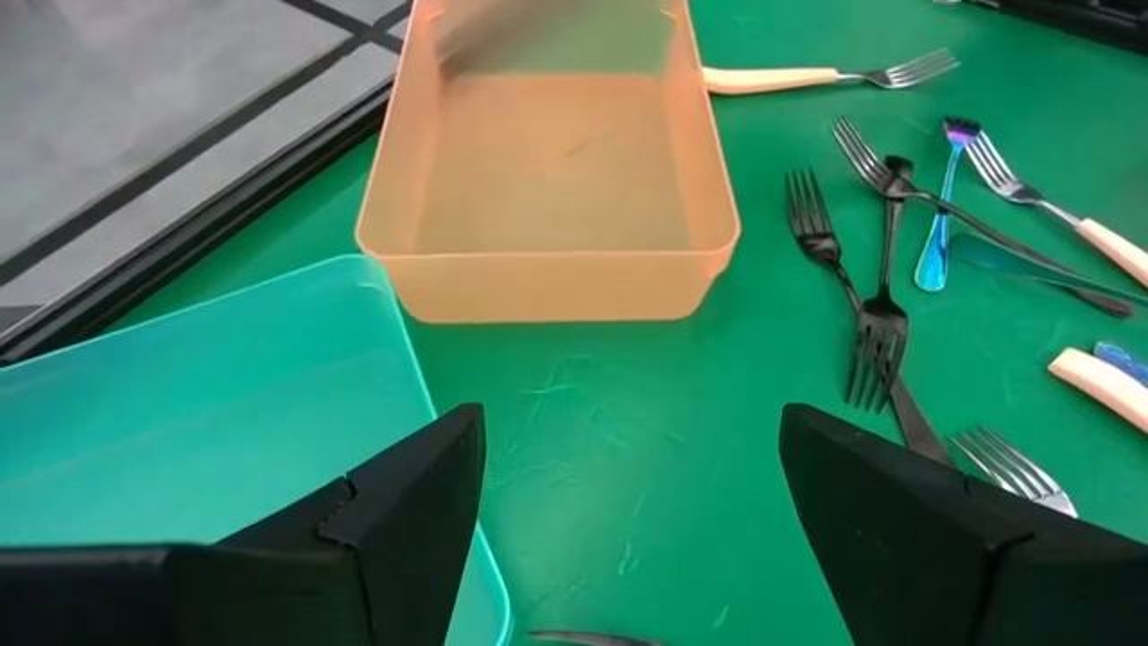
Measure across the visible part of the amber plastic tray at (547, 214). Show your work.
Physical size ≈ 18.6 cm
Edge pixels: (375, 161), (721, 161)
Apparent size = 721 − 375 = 346 px
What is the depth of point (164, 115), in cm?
165.8
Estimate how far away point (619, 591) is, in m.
0.25
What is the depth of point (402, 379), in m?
0.31
